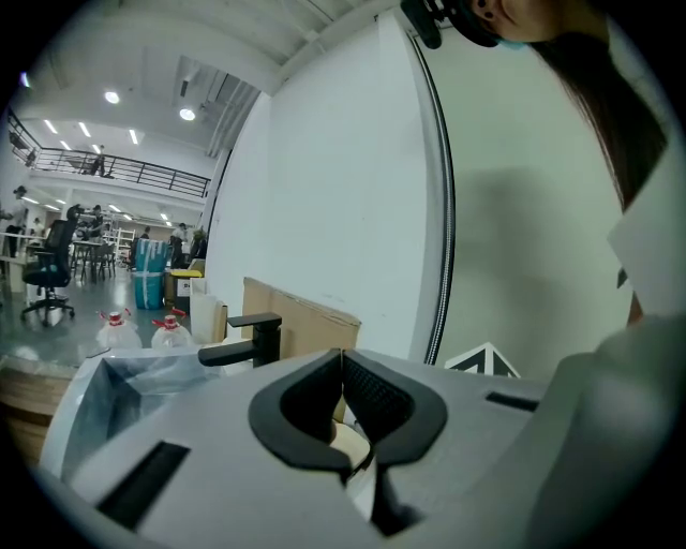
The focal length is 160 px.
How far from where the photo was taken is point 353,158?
329 millimetres

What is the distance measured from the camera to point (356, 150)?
0.323m

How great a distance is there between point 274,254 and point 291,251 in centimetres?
10.5

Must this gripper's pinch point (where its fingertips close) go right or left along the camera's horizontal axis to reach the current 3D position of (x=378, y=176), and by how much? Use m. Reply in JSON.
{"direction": "right", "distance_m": 0.063}

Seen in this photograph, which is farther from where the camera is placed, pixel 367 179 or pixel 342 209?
pixel 342 209

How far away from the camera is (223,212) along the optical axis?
1.346m

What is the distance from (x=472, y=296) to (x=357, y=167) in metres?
0.408

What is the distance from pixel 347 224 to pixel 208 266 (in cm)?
205.5

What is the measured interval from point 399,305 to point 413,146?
0.267m

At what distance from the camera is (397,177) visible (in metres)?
0.243

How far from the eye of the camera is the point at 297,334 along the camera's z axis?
14.18 inches

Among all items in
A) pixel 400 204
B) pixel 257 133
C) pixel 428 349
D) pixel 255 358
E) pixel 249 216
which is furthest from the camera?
pixel 257 133

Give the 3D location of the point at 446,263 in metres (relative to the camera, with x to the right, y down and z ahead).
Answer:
(0.272, -0.021, 0.372)

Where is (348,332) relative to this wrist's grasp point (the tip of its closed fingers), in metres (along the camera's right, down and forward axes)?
(0.006, 0.053, 0.159)

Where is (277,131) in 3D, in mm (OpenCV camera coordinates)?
(-378, -833, 743)

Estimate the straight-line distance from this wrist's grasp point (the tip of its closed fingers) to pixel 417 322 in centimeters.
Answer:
14.8

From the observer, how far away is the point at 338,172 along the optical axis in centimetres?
36.4

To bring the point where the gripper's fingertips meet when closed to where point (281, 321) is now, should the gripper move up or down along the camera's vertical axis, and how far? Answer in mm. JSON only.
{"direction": "down", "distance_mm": 45}

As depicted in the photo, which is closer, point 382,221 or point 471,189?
point 382,221

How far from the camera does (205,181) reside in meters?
4.485

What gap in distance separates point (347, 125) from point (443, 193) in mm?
324

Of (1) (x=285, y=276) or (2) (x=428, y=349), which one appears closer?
(2) (x=428, y=349)

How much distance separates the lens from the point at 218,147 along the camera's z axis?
416.8 centimetres

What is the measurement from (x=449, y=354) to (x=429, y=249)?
0.323 meters

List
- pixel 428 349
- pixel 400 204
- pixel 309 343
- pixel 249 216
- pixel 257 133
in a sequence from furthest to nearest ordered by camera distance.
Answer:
pixel 257 133, pixel 249 216, pixel 428 349, pixel 309 343, pixel 400 204

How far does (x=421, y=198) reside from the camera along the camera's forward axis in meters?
0.214

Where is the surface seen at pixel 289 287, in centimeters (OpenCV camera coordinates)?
(-14.4, 4.7, 44.6)
